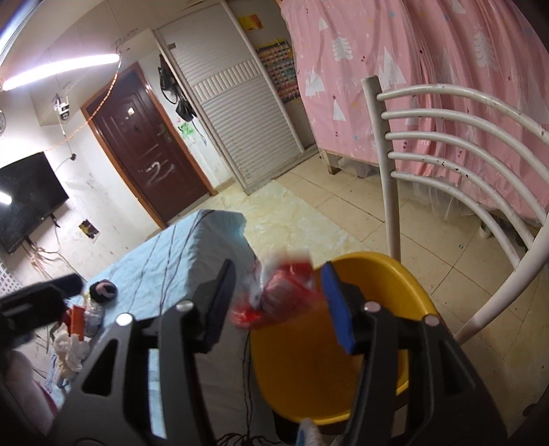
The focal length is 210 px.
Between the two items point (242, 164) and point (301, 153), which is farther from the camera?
point (301, 153)

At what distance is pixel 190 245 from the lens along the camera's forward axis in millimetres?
282

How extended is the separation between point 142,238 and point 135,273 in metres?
2.639

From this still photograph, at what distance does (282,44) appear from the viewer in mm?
1655

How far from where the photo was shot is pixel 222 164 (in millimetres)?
2534

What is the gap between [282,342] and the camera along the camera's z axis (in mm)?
303

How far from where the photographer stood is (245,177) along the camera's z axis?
2087 mm

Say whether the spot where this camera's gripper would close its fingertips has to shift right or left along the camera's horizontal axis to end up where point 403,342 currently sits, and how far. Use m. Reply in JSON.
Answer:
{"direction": "right", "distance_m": 0.046}

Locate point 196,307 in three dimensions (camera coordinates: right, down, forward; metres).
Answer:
(-0.032, 0.036, 0.074)

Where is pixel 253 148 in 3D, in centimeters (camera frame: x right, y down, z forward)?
(-24.5, -66.5, 199.0)

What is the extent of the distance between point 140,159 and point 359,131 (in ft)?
7.860

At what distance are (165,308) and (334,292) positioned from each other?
0.663 ft

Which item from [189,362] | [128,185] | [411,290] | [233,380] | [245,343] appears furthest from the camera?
[128,185]

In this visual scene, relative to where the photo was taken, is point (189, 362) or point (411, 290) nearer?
point (189, 362)

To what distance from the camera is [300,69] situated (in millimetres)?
1284

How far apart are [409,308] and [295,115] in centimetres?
217.7

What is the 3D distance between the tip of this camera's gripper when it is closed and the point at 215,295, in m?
0.054

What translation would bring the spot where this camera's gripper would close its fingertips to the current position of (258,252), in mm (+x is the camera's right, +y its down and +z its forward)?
(-135, 205, 1285)

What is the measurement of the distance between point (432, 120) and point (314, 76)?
33.92 inches

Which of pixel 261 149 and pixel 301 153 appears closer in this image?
pixel 261 149

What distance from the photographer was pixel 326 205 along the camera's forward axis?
1.482 m

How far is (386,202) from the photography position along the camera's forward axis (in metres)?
0.385

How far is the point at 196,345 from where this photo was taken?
0.203 ft

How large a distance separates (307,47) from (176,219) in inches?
95.83

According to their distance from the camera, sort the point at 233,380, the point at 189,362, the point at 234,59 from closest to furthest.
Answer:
the point at 189,362
the point at 233,380
the point at 234,59

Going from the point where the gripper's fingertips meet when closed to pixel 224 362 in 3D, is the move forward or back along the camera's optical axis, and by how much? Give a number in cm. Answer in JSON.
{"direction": "forward", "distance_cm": 5.9}

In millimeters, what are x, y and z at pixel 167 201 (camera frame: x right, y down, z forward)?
(-1430, -199, 2462)
